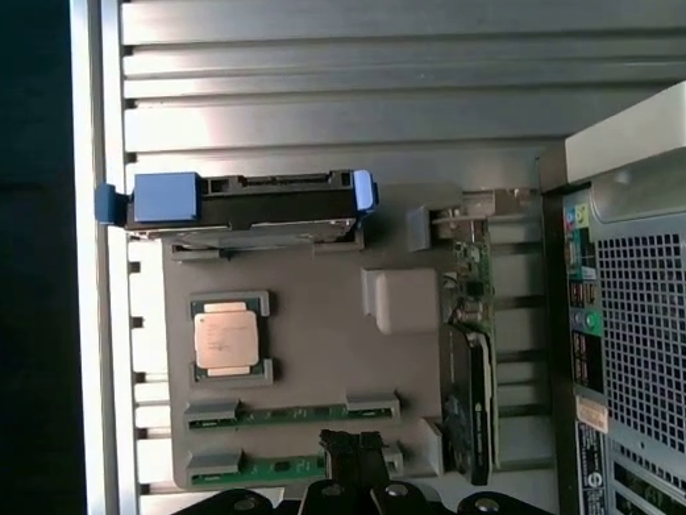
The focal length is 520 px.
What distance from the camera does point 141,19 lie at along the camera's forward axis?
37.6cm

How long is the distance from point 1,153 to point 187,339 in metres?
1.113

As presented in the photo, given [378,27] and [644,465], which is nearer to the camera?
[644,465]

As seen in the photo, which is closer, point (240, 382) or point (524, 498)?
point (240, 382)

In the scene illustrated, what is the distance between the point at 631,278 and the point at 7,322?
4.234 feet

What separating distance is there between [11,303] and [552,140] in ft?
4.022

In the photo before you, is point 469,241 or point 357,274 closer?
point 469,241

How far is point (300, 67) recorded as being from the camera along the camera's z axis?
384 millimetres

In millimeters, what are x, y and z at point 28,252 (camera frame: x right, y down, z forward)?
(-732, -12, 1176)

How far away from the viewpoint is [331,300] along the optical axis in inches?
14.62

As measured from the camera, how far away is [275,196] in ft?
0.733

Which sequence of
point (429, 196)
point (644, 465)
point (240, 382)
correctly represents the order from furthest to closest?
point (429, 196) → point (240, 382) → point (644, 465)

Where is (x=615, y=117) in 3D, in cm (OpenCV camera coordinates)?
(14.5, -7.4, 27.7)

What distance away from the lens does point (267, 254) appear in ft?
1.211

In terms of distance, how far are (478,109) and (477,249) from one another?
133 millimetres

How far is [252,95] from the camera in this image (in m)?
0.381

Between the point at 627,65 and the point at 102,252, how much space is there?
0.420 metres

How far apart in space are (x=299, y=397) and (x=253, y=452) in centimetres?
5.1

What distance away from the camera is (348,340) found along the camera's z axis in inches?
14.62

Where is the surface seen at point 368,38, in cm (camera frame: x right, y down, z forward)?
(1.9, -16.4, 38.7)

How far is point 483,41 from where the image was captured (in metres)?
0.392

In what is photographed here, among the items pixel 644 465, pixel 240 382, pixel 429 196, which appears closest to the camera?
pixel 644 465

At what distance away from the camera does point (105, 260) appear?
1.230 feet
